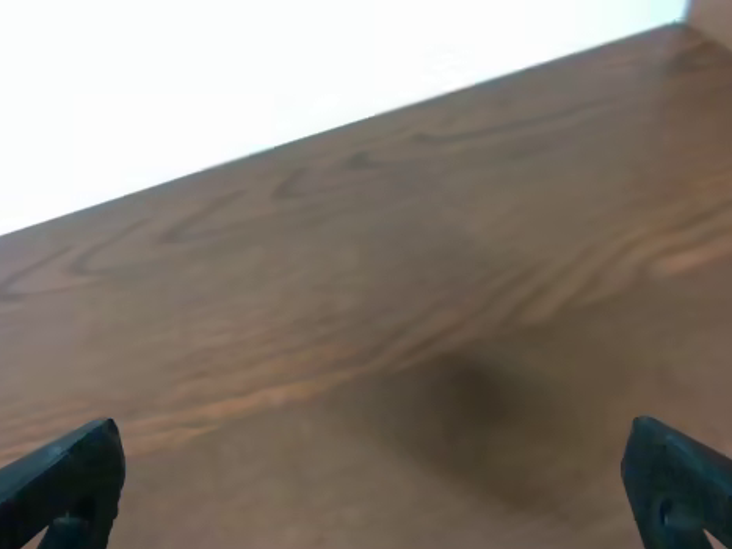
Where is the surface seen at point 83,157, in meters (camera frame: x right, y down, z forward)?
(-0.317, -0.131, 0.570)

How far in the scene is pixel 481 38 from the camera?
1.934 feet

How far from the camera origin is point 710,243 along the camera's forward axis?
0.419m

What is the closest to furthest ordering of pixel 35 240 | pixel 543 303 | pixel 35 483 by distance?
pixel 35 483 < pixel 543 303 < pixel 35 240

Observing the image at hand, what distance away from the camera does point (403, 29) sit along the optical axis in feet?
1.827

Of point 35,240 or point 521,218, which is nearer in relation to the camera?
point 521,218

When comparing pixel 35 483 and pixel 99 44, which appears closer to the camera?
pixel 35 483

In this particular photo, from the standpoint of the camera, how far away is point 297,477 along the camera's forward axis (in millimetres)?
359

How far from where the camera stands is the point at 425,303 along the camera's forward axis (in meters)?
0.433

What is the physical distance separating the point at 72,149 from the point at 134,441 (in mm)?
344

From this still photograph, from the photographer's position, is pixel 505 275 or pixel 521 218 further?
pixel 521 218

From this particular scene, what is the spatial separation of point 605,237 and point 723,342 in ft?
0.410

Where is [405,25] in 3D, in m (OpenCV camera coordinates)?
(0.043, -0.273, 0.556)

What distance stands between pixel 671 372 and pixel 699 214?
0.168 metres

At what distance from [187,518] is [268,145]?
16.50 inches

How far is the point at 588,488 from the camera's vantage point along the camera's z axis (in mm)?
320

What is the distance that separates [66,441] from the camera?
8.1cm

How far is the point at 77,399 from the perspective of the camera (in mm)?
436

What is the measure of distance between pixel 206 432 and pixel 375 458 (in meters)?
0.136

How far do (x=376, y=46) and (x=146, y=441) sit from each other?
1.500 ft

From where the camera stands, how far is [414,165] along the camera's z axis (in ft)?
1.813

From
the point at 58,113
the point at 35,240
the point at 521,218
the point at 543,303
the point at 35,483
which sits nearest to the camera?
the point at 35,483

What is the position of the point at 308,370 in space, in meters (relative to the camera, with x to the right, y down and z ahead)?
(-0.047, 0.078, 0.412)
